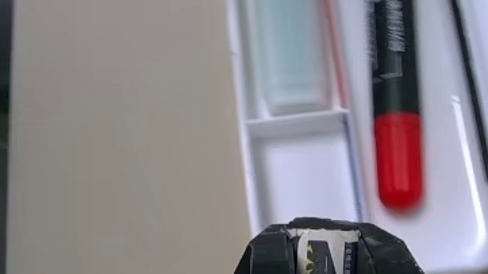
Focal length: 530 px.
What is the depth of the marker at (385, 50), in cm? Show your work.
Actual size ≈ 1.6 cm
Opposite edges: (368, 52), (414, 49)
Apparent size = √((414 - 368)² + (52 - 49)²) = 46 px
Depth = focal length · actual size / apparent size = 530 · 1.6 / 46 = 18.4 cm
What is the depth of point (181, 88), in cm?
20.6
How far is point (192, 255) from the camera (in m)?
0.192
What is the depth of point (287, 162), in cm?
19.6
